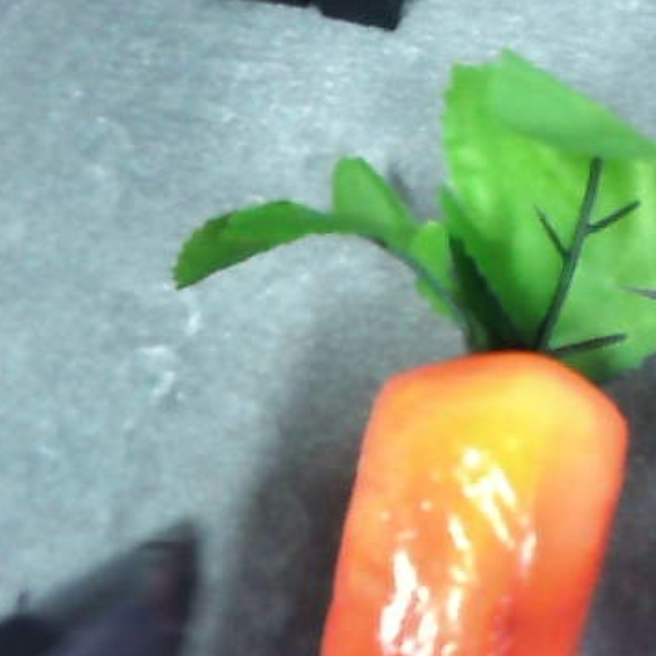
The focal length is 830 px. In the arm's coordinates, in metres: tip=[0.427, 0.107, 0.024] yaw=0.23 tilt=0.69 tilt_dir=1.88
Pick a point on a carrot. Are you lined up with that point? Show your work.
Carrot: pixel (465, 548)
Where the gripper would land if lowered straight down: (442, 537)
Gap right in the image ≈ 0.005 m
Gap up in the image ≈ -0.005 m
Image right, in the arm's axes = (cos(yaw), sin(yaw)) = (cos(0.23), sin(0.23)) = (0.974, 0.228)
Image up, in the arm's axes = (-sin(yaw), cos(yaw)) = (-0.228, 0.974)
Move = gap right × image right + gap up × image up = 0.005 × (0.974, 0.228) + (-0.005) × (-0.228, 0.974) = (0.006, -0.004) m
Goal = tip + move = (0.427, 0.107) + (0.006, -0.004) = (0.433, 0.103) m
Length of the move = √(0.006² + (-0.004)²) = 0.007 m
Lined up (within 0.02 m)? 0.007 < 0.02, so yes
